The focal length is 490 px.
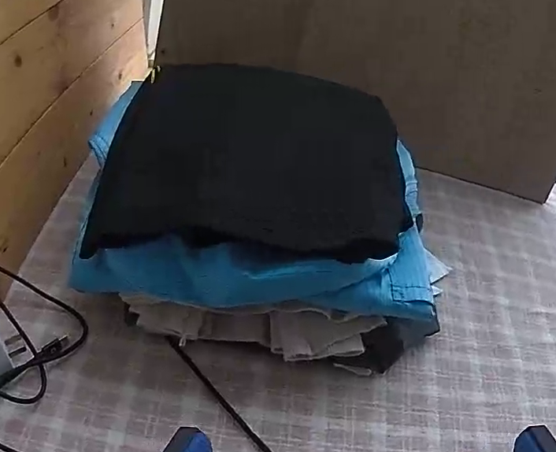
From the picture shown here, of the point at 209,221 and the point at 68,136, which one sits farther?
the point at 68,136

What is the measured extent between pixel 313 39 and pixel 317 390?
1.187 ft

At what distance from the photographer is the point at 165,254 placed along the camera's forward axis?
12.11 inches

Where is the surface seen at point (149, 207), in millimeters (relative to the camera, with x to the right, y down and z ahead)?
(-80, -13, 295)

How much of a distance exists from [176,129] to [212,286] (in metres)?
0.119

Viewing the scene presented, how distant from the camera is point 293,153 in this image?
0.348 m

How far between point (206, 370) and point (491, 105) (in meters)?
0.435

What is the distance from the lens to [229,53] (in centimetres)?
51.2

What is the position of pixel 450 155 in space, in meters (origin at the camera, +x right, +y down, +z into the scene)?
(0.207, -0.090, 0.562)

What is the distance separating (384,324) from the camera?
0.352m

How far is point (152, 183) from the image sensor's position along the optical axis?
306 mm

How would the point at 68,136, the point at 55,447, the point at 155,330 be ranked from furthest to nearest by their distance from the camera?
the point at 68,136
the point at 155,330
the point at 55,447

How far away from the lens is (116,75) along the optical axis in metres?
0.562

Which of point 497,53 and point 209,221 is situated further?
point 497,53

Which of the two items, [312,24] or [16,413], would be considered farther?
[312,24]

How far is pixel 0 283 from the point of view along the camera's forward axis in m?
0.362

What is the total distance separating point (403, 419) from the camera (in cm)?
32.6

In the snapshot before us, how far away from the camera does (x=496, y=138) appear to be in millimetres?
545

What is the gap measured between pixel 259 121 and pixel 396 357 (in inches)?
8.31

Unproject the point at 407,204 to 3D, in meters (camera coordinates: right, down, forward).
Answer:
(0.102, -0.018, 0.375)

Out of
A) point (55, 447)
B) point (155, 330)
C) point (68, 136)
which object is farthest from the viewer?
point (68, 136)

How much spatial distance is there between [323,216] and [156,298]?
14.0cm

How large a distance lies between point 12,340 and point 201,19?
14.42 inches
